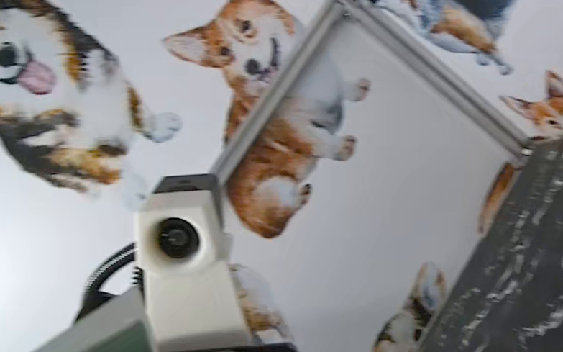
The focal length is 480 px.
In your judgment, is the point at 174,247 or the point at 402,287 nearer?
the point at 174,247

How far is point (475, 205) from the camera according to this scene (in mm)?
828

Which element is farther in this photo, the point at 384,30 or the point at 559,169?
the point at 384,30

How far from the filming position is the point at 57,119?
78.0 cm

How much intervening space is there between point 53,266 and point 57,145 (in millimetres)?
172

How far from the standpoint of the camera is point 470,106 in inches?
32.02

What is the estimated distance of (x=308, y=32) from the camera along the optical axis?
2.666 feet

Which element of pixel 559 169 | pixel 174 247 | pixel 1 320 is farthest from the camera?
pixel 1 320

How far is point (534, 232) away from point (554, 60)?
0.227 m

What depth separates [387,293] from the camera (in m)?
0.815

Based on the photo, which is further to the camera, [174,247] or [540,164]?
[540,164]

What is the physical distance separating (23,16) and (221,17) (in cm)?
29.2

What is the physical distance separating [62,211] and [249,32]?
391 millimetres

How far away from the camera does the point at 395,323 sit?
0.814 m

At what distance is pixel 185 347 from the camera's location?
0.239 meters

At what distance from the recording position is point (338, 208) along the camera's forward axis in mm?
816

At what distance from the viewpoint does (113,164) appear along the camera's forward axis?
2.580 feet

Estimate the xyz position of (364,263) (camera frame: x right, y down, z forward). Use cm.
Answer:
(14.5, 14.0, 81.5)

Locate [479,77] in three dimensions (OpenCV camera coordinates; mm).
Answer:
(327, -150, 764)

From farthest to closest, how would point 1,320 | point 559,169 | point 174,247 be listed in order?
point 1,320, point 559,169, point 174,247

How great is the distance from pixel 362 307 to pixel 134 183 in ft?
1.373

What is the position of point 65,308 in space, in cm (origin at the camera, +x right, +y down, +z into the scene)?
(-32.5, 19.0, 77.1)
